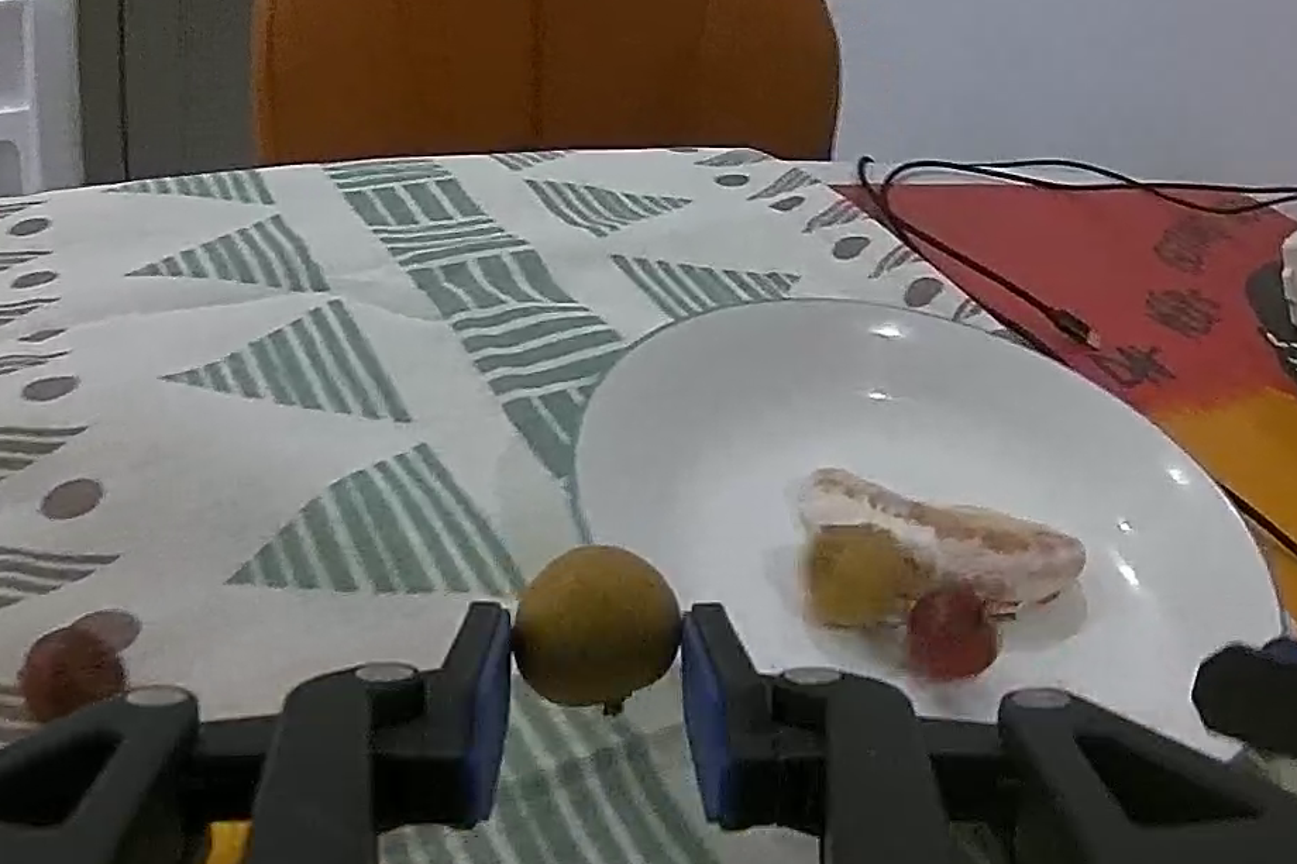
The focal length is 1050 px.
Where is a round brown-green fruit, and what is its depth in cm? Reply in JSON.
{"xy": [594, 623], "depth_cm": 13.9}
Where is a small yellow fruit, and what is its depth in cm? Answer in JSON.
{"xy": [849, 578], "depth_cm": 26.4}
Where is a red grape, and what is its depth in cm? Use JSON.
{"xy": [952, 632], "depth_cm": 24.5}
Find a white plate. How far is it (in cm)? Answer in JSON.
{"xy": [754, 368], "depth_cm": 32.6}
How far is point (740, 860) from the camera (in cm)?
20.9
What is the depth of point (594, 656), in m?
0.138
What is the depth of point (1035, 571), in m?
0.272
